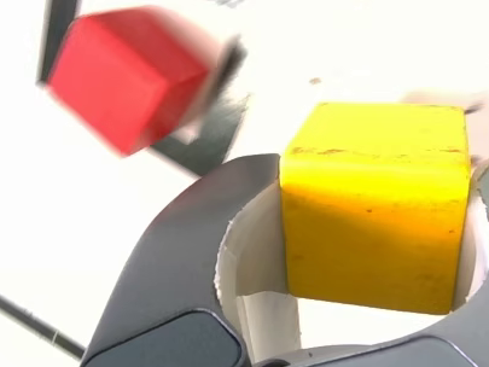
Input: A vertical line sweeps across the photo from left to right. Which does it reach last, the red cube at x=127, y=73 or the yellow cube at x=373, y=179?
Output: the yellow cube
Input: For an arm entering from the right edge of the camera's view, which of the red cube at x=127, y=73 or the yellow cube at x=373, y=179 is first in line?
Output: the yellow cube
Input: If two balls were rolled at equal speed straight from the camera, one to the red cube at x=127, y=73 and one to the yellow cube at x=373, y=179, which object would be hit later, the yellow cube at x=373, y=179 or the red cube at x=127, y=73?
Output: the red cube
